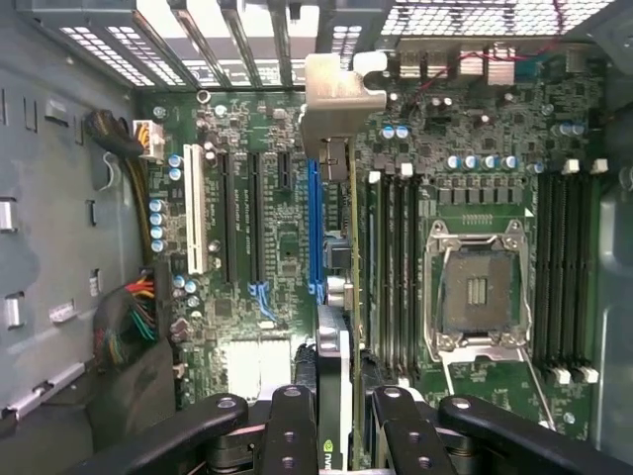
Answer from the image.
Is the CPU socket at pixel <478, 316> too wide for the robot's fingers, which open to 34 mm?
yep
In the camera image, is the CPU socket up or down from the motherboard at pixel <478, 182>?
down
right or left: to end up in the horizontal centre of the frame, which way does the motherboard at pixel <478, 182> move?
left
